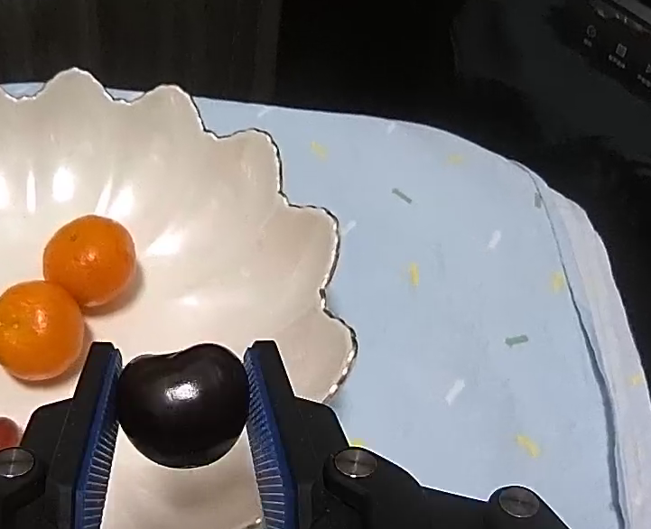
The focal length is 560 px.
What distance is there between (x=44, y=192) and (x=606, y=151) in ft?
1.345

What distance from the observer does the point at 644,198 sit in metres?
0.390

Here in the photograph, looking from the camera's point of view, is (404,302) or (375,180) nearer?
(404,302)

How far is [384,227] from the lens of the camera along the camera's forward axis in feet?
1.125

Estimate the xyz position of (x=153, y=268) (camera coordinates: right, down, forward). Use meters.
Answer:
(-0.089, 0.003, 0.281)

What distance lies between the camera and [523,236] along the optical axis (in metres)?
0.349

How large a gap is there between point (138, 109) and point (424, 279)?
7.45 inches

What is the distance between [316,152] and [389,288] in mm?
119

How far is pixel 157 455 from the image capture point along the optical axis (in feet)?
0.352

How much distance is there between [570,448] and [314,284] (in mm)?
164

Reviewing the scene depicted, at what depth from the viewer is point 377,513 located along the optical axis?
7.0cm

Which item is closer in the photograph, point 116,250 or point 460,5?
point 116,250

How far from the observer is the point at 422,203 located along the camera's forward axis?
361 millimetres

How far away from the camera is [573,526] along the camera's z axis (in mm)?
233

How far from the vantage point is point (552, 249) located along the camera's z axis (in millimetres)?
342

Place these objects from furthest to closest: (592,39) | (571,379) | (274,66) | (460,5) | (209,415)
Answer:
(274,66)
(460,5)
(592,39)
(571,379)
(209,415)

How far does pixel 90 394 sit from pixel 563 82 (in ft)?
1.399

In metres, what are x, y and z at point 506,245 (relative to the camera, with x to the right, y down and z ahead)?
(0.117, -0.009, 0.343)

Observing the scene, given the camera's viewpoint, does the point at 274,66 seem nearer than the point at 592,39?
No

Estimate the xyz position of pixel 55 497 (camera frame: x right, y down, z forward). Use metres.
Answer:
(-0.036, 0.034, 0.067)

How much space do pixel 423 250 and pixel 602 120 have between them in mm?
201

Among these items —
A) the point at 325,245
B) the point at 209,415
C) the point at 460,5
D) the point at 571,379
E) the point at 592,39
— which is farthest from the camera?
the point at 460,5

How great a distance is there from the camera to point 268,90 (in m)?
0.718
